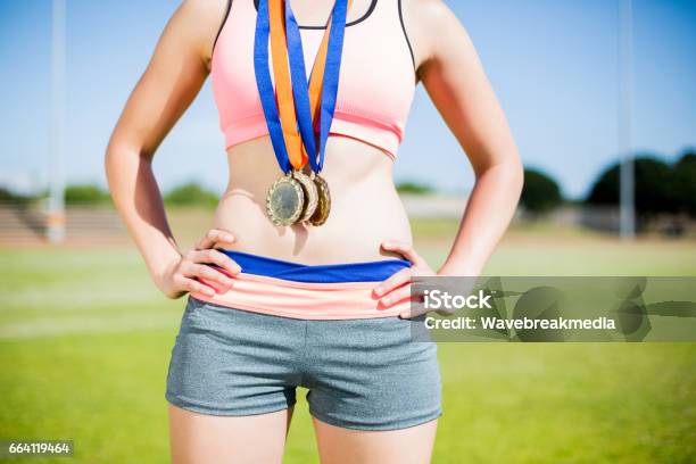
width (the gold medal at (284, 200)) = 2.0in
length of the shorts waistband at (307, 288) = 11.1in
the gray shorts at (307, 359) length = 13.9in
